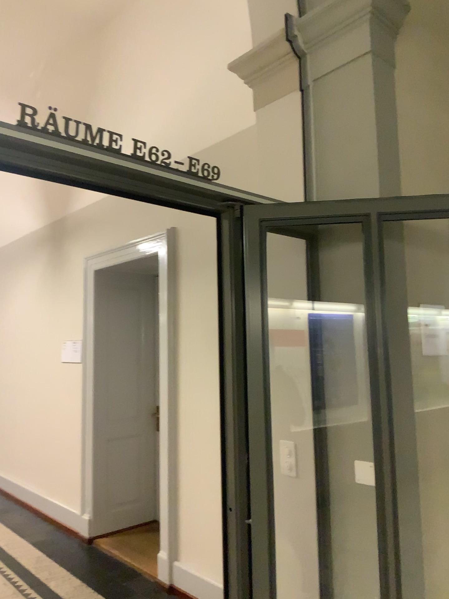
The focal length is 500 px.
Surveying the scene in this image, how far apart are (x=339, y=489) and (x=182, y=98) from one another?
290 centimetres

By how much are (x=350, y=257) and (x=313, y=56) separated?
871 millimetres

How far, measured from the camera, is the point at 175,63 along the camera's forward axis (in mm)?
3789

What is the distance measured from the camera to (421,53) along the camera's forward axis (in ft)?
7.40

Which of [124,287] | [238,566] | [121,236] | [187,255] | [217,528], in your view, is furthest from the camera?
[124,287]

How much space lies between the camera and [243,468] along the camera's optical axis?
158 cm

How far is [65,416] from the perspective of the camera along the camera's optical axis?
4629mm

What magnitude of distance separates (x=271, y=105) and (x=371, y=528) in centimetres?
179

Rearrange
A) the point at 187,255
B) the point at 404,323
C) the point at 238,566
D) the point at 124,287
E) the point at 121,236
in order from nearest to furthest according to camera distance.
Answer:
the point at 238,566 → the point at 404,323 → the point at 187,255 → the point at 121,236 → the point at 124,287

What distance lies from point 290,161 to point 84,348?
295cm

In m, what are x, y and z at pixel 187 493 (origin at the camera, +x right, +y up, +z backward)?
(-0.24, -1.33, -3.30)

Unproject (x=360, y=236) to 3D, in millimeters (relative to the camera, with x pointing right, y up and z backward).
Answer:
(529, 219, -1923)

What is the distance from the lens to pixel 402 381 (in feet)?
6.15

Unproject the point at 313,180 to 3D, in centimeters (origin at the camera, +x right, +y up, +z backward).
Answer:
(38, 48, -212)

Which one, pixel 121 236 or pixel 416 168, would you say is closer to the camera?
pixel 416 168

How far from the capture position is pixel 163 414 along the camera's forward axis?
3459 mm

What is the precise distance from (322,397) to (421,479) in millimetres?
459

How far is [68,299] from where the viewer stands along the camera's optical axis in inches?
185

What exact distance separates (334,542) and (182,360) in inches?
69.1

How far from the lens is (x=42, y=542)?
13.7 feet

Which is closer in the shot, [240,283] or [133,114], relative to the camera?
[240,283]

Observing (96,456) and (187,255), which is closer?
(187,255)

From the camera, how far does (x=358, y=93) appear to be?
197 cm
